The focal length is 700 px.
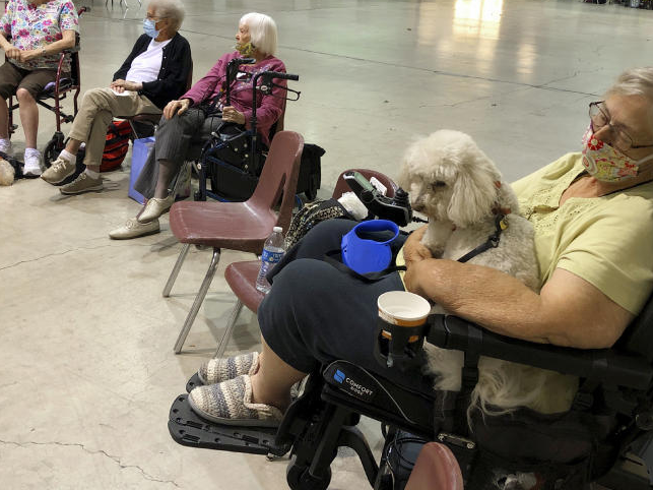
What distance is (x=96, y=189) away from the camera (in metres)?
4.46

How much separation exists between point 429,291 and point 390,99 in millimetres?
5610

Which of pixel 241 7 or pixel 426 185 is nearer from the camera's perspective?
pixel 426 185

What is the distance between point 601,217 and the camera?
1545mm

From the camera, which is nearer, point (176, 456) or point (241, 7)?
point (176, 456)

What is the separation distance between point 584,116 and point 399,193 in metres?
4.93

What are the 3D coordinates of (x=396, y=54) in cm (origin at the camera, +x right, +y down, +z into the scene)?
(96, -260, 953)

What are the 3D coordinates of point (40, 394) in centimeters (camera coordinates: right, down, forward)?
(-102, 53, 249)

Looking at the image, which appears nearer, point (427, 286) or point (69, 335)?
point (427, 286)

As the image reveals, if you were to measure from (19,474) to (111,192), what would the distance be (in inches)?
101

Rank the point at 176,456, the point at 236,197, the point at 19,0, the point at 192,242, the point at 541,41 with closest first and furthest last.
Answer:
the point at 176,456, the point at 192,242, the point at 236,197, the point at 19,0, the point at 541,41

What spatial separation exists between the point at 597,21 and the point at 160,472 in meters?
16.3

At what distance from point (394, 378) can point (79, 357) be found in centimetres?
157

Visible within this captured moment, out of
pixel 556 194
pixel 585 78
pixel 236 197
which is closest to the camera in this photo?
pixel 556 194

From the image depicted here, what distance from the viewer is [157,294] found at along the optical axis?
3.26 meters

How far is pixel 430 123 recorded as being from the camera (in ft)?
20.3

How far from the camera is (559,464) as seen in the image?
60.8 inches

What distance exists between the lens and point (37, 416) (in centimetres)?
238

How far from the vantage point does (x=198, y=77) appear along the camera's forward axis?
7.10 m

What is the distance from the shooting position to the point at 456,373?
1.57 m

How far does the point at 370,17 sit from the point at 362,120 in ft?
26.1

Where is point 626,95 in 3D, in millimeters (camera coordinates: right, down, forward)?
(676, -338, 1570)

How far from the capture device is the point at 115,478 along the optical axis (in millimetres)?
2135
